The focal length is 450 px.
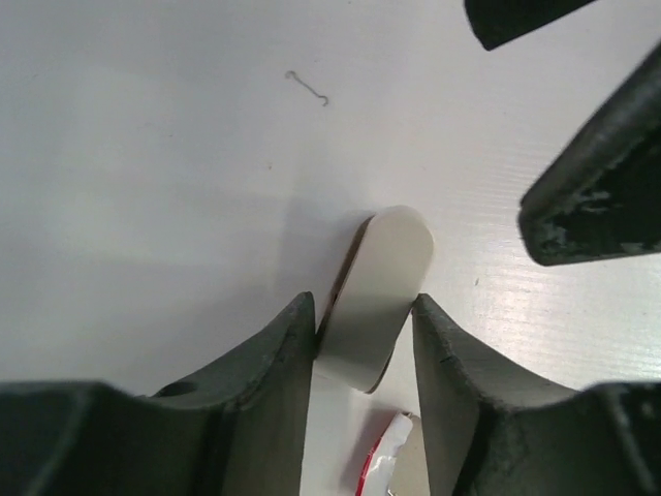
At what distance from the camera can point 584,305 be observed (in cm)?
18.0

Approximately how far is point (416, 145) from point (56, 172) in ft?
0.45

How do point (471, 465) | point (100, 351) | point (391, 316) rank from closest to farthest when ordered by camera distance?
point (471, 465) → point (391, 316) → point (100, 351)

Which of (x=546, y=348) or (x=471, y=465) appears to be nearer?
(x=471, y=465)

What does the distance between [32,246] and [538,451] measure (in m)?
0.18

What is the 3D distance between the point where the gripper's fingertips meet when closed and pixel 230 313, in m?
0.05

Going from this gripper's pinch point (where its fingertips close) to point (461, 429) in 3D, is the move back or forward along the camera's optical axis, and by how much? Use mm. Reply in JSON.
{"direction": "back", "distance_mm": 80}

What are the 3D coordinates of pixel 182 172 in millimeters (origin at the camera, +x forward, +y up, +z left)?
(176, 29, 56)

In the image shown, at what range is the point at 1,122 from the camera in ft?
0.57

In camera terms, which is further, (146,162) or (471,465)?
(146,162)

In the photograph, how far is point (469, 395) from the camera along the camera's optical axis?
66 mm

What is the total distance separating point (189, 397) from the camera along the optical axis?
0.07m

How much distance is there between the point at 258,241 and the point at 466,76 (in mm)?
111

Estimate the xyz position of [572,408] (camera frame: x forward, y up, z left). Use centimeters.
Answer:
(3.8, -1.4, -2.2)

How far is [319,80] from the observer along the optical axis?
182 millimetres

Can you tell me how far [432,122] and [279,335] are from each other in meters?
0.12

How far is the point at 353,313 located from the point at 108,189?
0.347 ft

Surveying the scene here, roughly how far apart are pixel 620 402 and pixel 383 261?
0.10 m

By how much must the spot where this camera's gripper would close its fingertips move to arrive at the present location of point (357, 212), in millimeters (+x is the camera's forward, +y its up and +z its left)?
(29, 33, 0)

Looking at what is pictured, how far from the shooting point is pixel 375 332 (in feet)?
0.45

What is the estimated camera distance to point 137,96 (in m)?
0.18

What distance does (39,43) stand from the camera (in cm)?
17.7

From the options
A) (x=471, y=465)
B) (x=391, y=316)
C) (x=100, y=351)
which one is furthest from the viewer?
(x=100, y=351)

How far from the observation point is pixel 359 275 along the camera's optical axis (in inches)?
5.30

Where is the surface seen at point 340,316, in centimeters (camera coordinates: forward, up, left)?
(13.5, -2.1, -0.3)

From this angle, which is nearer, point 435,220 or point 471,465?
point 471,465

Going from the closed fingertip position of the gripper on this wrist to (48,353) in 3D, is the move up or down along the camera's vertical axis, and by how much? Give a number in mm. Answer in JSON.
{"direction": "down", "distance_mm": 19}
